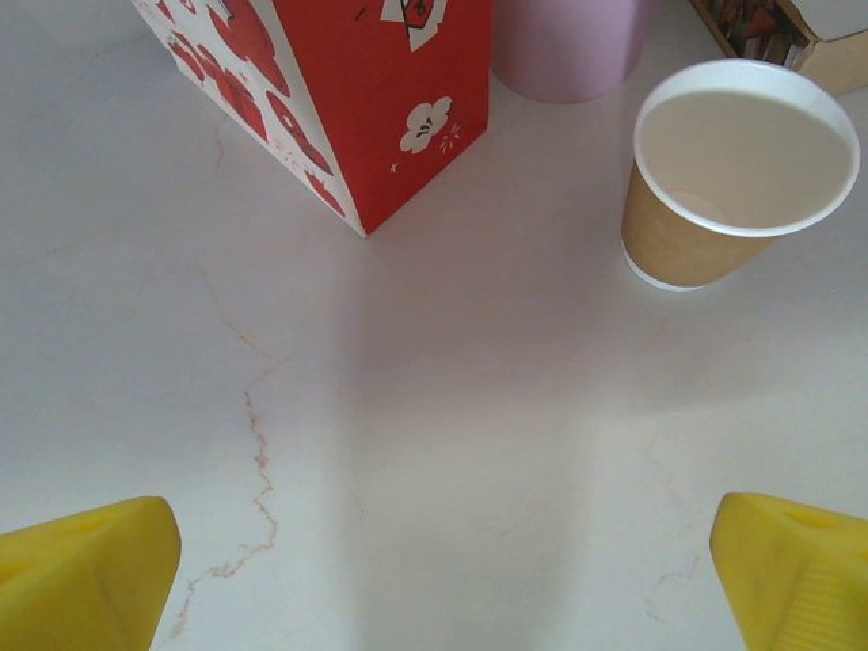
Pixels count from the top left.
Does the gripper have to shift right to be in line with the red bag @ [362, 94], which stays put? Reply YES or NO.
NO
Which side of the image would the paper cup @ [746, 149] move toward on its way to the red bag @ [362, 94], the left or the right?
left
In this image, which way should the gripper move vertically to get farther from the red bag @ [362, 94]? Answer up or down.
down
